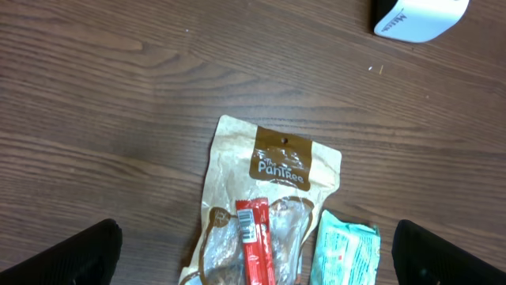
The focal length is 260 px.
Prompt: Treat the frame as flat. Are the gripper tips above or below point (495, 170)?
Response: Below

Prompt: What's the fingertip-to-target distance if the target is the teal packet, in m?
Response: ~0.232 metres

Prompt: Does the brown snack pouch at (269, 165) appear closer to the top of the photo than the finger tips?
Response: Yes

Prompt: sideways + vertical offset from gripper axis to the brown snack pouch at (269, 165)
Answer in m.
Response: Right: 0.017 metres, down: 0.068 metres

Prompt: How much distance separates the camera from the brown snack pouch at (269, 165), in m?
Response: ~0.272 metres

